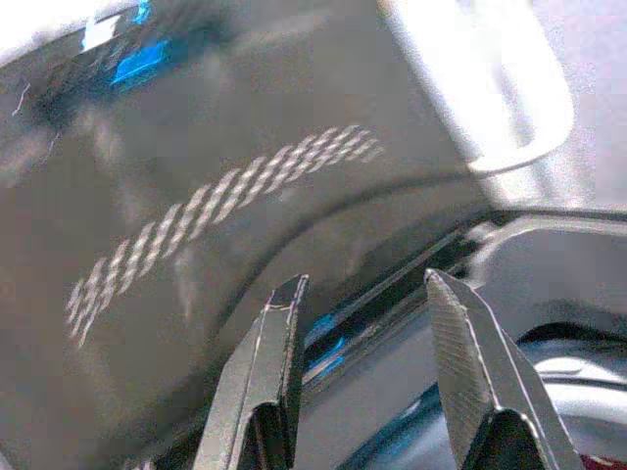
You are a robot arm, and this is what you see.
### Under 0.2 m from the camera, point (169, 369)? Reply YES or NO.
NO

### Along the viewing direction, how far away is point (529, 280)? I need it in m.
around 0.340 m

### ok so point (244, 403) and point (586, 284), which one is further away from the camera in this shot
point (586, 284)

